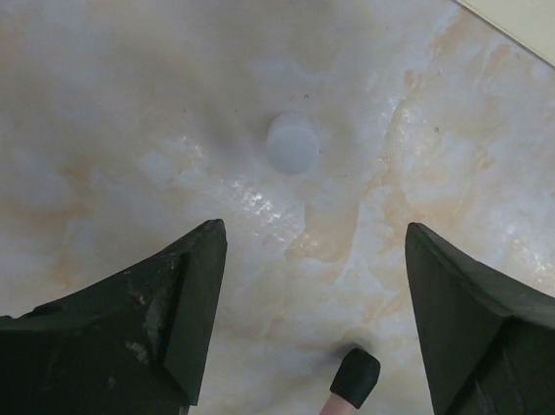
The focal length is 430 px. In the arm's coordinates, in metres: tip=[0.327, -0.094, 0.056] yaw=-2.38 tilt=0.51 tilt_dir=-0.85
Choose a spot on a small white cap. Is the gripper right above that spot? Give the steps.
Small white cap: at (292, 145)
Where the gripper would land: (310, 191)
Error right in the image ≈ -0.007 m
Error up in the image ≈ 0.027 m
Image right, in the arm's axes = (cos(yaw), sin(yaw)) = (cos(-2.38), sin(-2.38)) = (-0.724, -0.690)
Image up, in the arm's axes = (-sin(yaw), cos(yaw)) = (0.690, -0.724)
Move = error right × image right + error up × image up = -0.007 × (-0.724, -0.690) + 0.027 × (0.690, -0.724) = (0.024, -0.015) m
New position = tip + move = (0.327, -0.094) + (0.024, -0.015) = (0.351, -0.109) m
Distance to move = √(0.024² + (-0.015)²) = 0.028 m
Lined up (within 0.02 m)? 0.028 ≥ 0.02, so no
